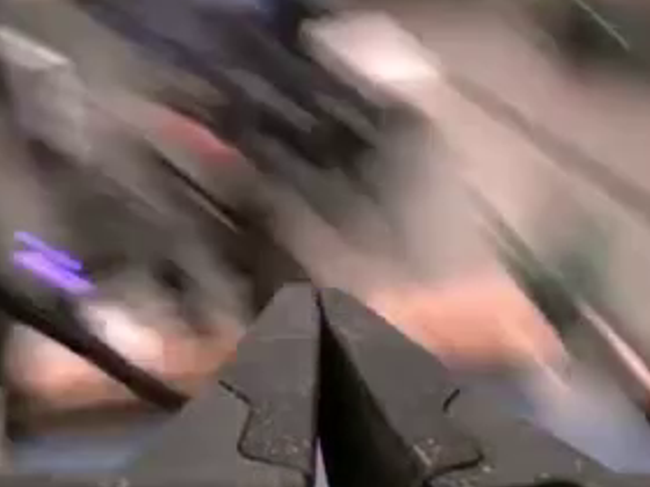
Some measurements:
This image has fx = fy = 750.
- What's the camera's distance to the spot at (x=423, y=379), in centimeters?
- I'd estimate 7.6 centimeters.
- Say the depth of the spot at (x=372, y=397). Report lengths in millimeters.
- About 73 millimeters from the camera.
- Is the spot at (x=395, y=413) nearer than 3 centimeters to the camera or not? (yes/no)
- no
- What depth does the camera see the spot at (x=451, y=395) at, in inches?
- It's 2.9 inches away.
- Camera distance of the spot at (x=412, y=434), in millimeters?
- I'd say 65 millimeters.
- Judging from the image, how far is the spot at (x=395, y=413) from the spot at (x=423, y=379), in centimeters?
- I'd say 0.8 centimeters.
